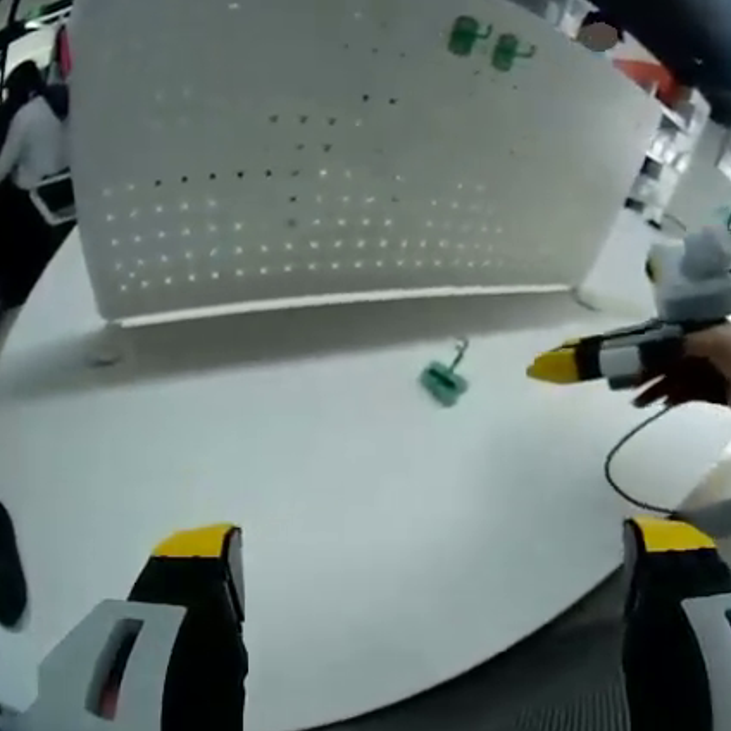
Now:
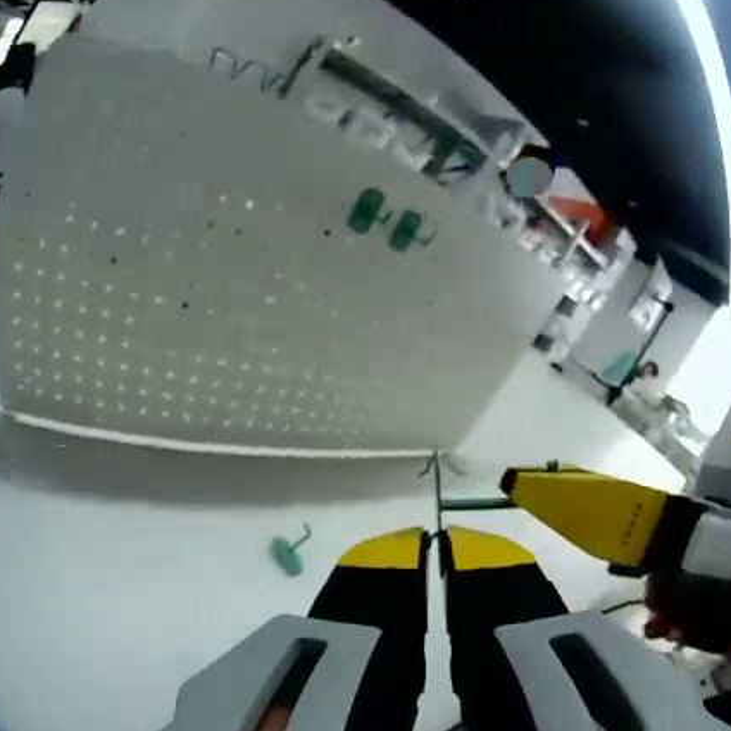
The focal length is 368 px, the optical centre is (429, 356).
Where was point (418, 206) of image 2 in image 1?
[512, 29]
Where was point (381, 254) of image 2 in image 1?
[486, 75]
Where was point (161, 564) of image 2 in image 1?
[303, 415]
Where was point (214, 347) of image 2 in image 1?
[335, 184]
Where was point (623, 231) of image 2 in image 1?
[694, 91]
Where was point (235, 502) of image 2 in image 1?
[375, 343]
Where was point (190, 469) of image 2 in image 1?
[322, 321]
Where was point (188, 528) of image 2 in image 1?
[329, 374]
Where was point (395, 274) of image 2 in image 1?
[502, 95]
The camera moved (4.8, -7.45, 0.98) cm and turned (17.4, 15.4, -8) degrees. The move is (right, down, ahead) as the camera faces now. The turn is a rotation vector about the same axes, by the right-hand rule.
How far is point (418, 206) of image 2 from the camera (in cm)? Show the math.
Same point in image 1: (512, 29)
Lens distortion: too large to triangulate
Depth by eye ≈ 34.4 cm
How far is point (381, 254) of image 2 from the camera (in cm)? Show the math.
Same point in image 1: (486, 75)
Lens distortion: too large to triangulate
Depth by eye ≈ 35.6 cm
